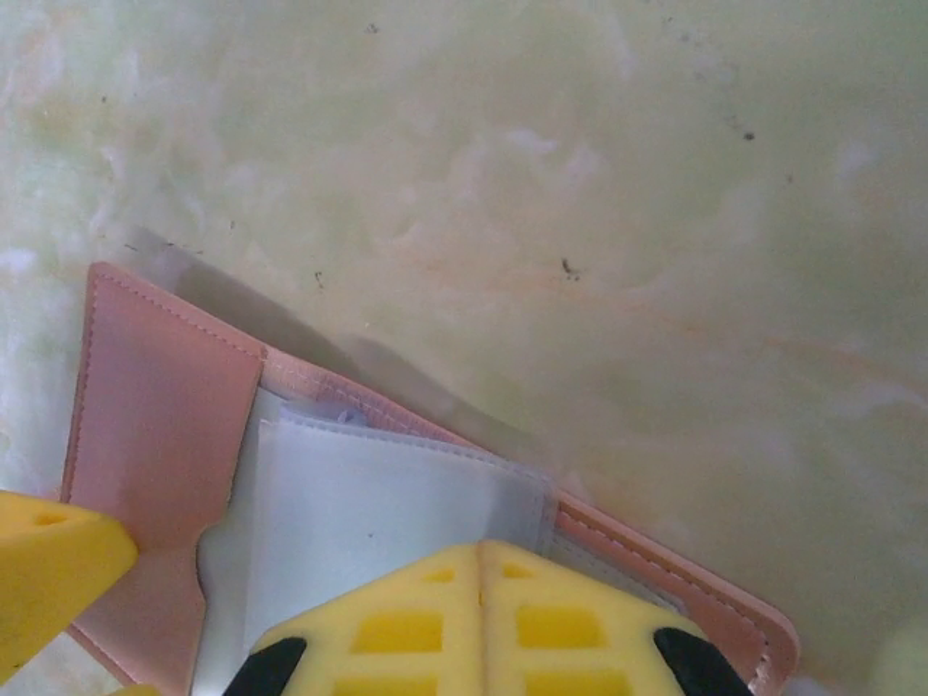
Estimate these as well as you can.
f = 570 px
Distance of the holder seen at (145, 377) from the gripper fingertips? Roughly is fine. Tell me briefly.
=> 94 millimeters.
